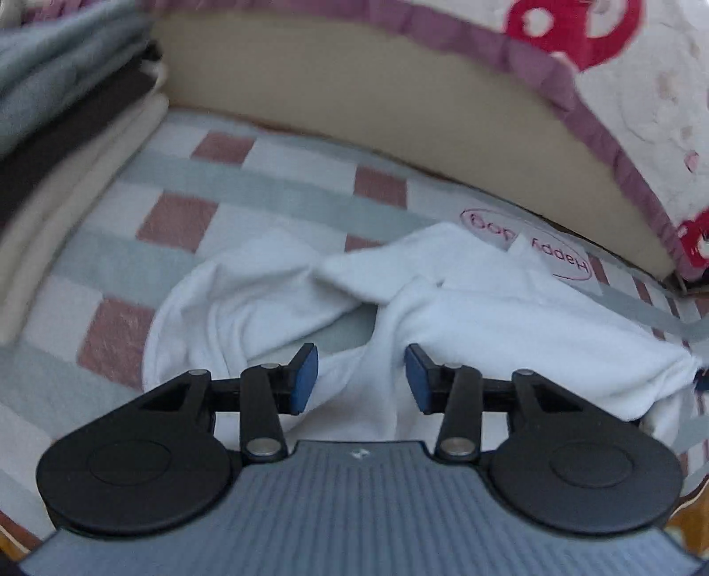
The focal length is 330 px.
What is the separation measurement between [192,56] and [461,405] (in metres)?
0.481

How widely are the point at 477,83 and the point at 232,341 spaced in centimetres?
38.2

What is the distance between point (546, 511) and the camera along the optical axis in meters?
0.040

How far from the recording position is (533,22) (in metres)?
0.248

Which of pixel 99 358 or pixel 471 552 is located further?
pixel 99 358

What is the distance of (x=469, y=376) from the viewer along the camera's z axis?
95 mm

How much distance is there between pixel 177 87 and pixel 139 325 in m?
0.343

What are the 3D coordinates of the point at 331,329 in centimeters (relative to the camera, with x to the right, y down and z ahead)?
(-2.6, 4.3, 29.8)

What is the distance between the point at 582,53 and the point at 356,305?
40.4 centimetres

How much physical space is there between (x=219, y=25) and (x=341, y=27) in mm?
156

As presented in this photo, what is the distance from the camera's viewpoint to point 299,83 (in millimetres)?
360

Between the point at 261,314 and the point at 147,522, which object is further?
the point at 261,314

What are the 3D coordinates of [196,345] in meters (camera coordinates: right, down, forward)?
(-0.135, 0.052, 0.246)

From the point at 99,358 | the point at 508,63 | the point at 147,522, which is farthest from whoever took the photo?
the point at 508,63

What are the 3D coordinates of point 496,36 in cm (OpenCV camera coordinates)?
(15.4, -27.7, 27.3)

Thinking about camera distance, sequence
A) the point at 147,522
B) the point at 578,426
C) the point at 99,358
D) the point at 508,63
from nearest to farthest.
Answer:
the point at 147,522
the point at 578,426
the point at 99,358
the point at 508,63

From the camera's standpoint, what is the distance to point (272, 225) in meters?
0.356

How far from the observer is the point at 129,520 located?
3.4cm

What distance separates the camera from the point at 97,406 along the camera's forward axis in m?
0.189

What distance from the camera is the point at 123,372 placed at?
0.700ft

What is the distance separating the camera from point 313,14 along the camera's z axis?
28.1 cm

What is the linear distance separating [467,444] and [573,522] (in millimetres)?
30

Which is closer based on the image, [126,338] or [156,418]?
[156,418]
